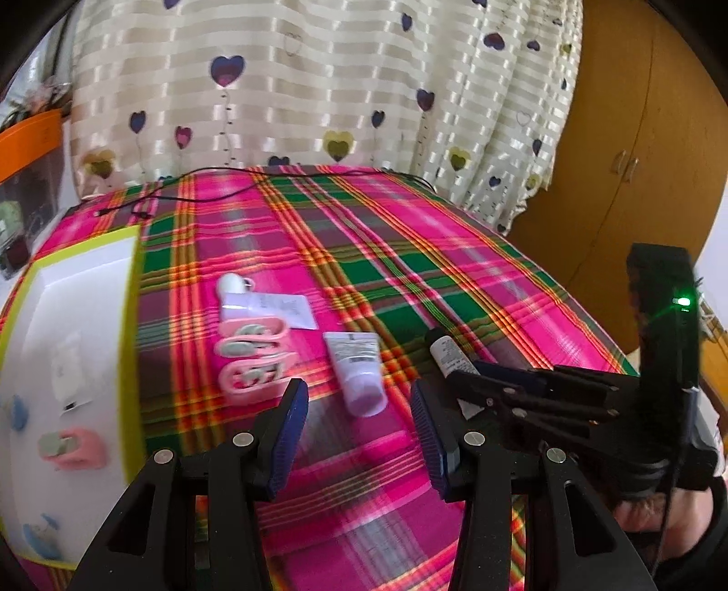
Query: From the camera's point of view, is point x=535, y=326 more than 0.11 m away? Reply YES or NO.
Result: YES.
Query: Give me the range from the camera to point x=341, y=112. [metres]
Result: 0.496 m.
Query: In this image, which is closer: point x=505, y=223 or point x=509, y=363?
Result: Point x=509, y=363.
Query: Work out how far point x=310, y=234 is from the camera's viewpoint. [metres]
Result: 0.306 m.
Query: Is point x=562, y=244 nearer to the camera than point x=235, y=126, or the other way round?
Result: Point x=235, y=126.
